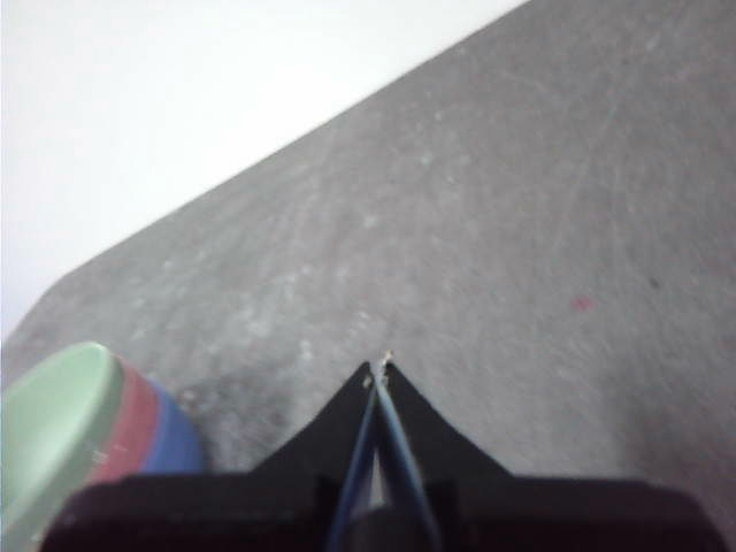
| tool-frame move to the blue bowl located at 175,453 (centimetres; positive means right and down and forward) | (-11.8, +13.7, +13.3) |
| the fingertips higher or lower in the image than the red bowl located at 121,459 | higher |
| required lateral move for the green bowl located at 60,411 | left |
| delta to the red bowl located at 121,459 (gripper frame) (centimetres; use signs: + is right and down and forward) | (-13.4, +11.8, +10.5) |
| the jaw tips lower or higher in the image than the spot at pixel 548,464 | higher |
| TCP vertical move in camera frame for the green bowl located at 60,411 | down |
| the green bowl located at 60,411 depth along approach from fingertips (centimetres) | 18.6 |
